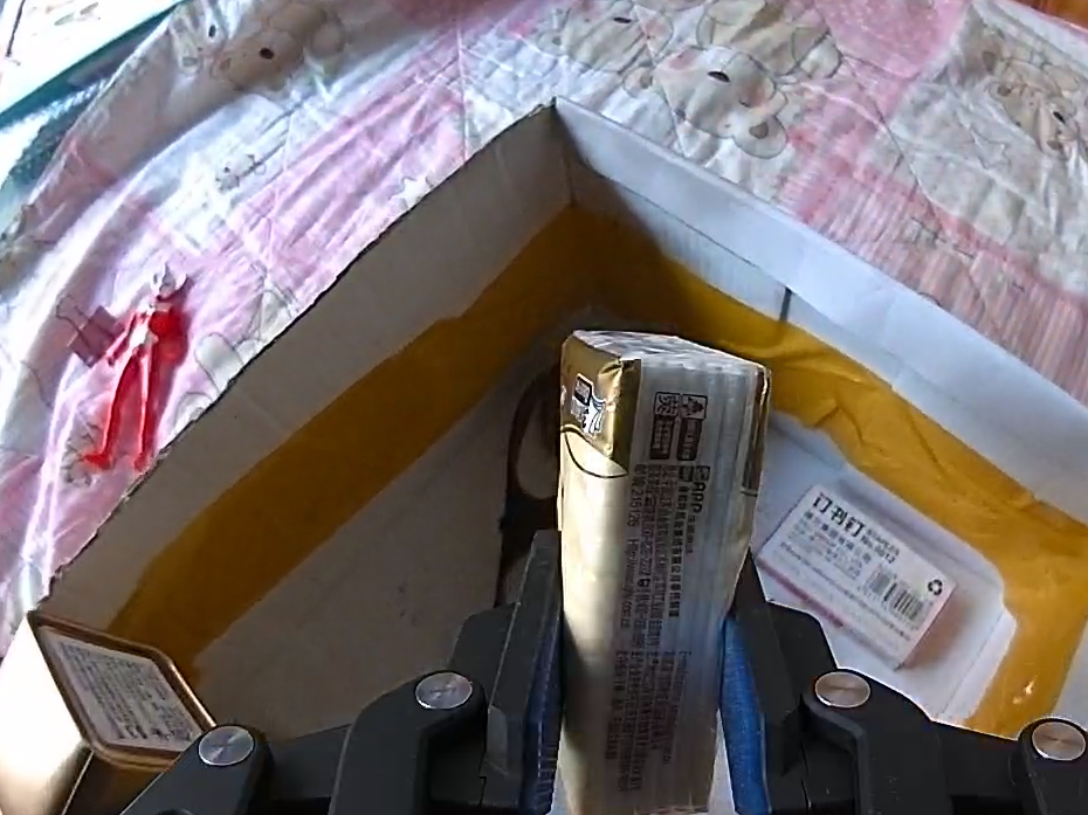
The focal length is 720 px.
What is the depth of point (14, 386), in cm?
31.3
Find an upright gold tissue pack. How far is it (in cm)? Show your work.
Location: (653, 575)
Opposite edges: (561, 577), (736, 582)
Size in pixels = √((736 - 561)² + (582 - 577)²) = 175 px
Physical size ≈ 2.4 cm
Depth = focal length × physical size / size in pixels = 720 × 2.4 / 175 = 9.9 cm
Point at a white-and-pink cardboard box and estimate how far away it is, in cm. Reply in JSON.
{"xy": [862, 575], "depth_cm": 24.4}
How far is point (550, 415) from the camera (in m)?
0.281
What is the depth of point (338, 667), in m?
0.249
